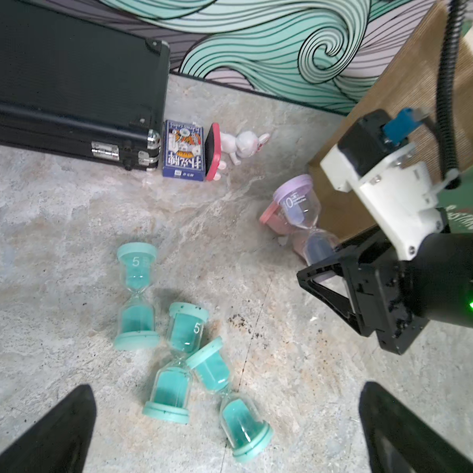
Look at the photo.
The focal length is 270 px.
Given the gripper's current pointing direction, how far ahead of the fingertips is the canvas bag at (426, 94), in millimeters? 255 millimeters.
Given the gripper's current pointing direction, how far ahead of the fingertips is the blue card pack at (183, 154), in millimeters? 335 millimeters.
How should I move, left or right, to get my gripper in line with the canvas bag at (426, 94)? Right.
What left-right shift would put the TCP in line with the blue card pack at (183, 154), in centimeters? 6.3 centimeters to the left.
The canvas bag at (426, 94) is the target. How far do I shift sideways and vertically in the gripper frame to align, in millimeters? 213 millimeters to the right, 92 millimeters up.
